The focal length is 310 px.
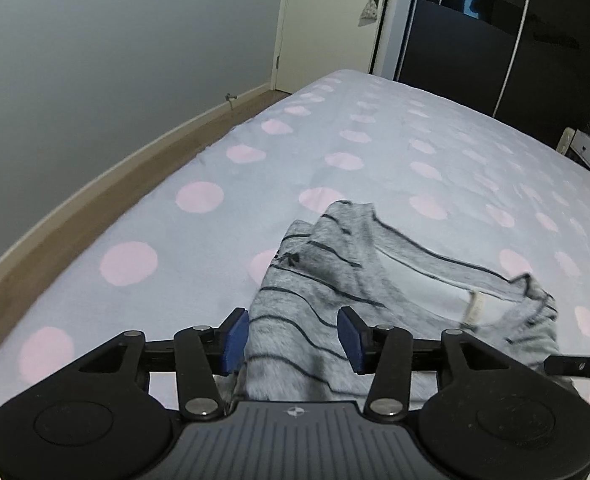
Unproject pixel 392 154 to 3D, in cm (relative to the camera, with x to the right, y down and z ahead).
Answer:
(20.4, -18.0, 62.5)

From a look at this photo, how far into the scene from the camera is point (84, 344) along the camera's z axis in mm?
237

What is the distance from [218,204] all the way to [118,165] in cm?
104.9

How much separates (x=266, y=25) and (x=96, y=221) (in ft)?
5.51

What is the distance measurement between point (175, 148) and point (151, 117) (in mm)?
251

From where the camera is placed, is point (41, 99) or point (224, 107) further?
point (224, 107)

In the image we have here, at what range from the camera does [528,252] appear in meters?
0.45

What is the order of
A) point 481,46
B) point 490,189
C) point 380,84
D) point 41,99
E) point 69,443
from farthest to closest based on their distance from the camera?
point 481,46 → point 380,84 → point 41,99 → point 490,189 → point 69,443

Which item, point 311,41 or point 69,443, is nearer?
point 69,443

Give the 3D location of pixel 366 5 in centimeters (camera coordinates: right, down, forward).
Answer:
(47.1, -154.4, 161.6)

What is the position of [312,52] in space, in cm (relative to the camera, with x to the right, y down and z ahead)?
(12.5, -135.2, 198.1)

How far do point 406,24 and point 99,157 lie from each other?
2086 mm

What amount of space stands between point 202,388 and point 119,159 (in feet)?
4.58

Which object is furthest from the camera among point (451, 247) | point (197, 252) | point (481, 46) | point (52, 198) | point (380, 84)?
point (481, 46)

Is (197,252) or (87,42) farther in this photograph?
(87,42)

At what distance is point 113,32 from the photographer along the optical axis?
82.8 centimetres

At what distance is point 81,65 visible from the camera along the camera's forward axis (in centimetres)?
77.8

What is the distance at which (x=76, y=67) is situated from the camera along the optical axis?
76.2cm

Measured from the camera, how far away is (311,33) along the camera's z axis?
1892 millimetres

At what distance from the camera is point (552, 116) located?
5.311 feet

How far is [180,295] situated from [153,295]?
2.9 cm

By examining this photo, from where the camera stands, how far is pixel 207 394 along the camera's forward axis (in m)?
0.06

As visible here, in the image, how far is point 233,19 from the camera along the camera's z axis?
4.763ft
